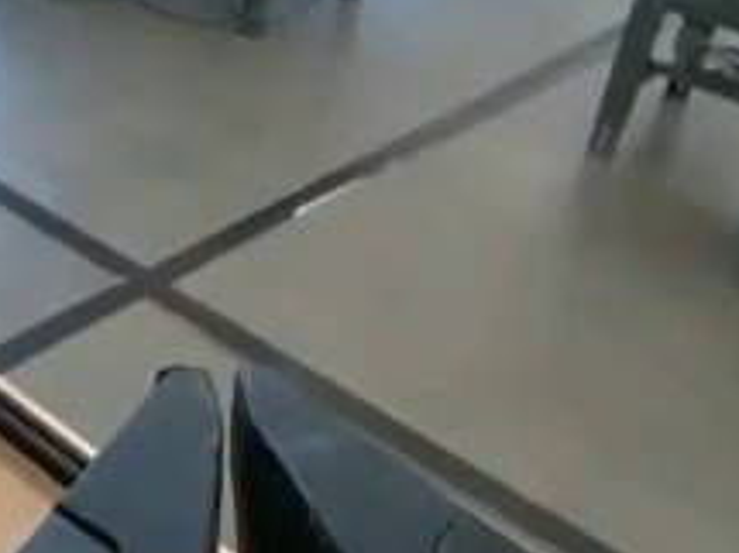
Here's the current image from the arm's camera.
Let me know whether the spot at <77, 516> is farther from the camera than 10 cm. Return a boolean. false
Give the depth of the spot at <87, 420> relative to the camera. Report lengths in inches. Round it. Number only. 81
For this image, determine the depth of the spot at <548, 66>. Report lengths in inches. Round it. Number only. 152
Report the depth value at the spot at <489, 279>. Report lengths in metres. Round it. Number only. 2.71
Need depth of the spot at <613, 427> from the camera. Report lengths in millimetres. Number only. 2349
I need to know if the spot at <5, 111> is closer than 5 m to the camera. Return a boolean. true
